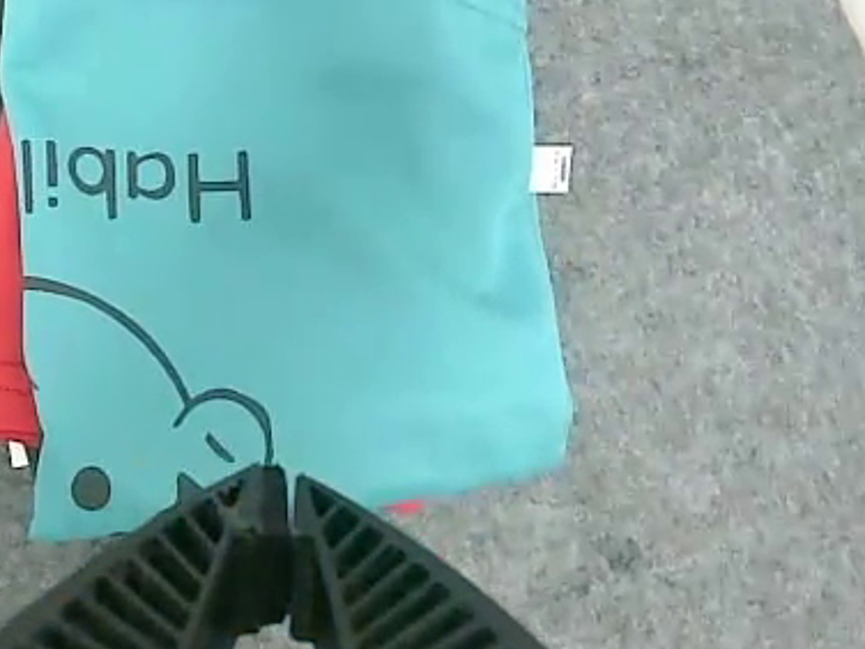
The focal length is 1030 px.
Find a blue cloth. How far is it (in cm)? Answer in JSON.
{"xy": [270, 100], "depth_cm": 27.7}
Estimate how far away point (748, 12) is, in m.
0.413
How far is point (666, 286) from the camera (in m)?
0.384
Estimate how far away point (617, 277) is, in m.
0.380
